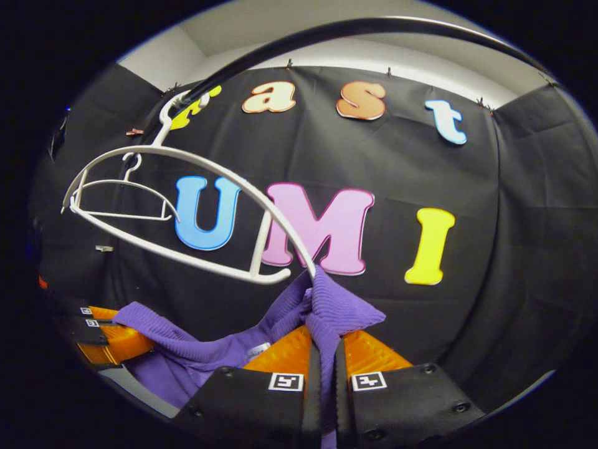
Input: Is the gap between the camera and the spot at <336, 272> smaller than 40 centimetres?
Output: No.
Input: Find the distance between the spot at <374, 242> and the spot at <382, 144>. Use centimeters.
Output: 39.7
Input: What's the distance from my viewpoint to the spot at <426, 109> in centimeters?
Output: 58.7
